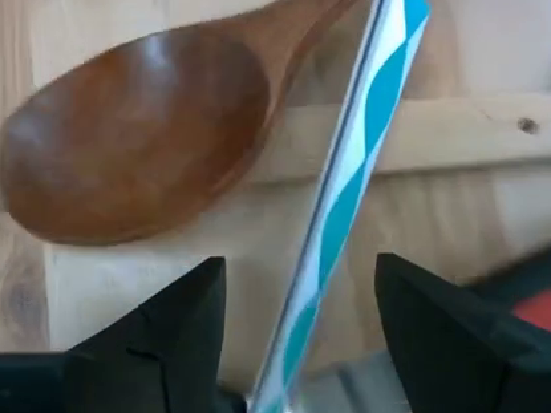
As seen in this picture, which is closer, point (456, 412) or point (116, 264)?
point (456, 412)

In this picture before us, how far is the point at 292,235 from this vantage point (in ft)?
0.40

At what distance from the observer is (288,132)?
124 millimetres

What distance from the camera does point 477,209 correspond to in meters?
0.12

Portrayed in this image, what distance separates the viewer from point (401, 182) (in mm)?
124

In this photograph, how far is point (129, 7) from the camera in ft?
0.42

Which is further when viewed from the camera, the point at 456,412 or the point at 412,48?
the point at 412,48

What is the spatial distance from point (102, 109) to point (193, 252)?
45mm

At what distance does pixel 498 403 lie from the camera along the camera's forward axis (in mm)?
62

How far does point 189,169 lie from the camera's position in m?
0.10

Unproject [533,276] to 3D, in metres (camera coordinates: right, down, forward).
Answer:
(0.060, 0.016, 0.100)

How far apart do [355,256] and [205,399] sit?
0.189 feet

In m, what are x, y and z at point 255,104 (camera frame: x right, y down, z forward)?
(-0.005, -0.025, 0.104)

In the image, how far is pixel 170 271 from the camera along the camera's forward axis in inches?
4.71

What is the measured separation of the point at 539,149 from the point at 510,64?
0.092 feet

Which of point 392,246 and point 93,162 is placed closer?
point 93,162

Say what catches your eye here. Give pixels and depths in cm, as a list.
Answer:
- brown wooden spoon (133,130): 10.1 cm
- pale wooden spatula (477,130): 12.3 cm
- teal-and-white striped handle (351,185): 10.4 cm

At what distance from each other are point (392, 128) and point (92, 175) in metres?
0.08
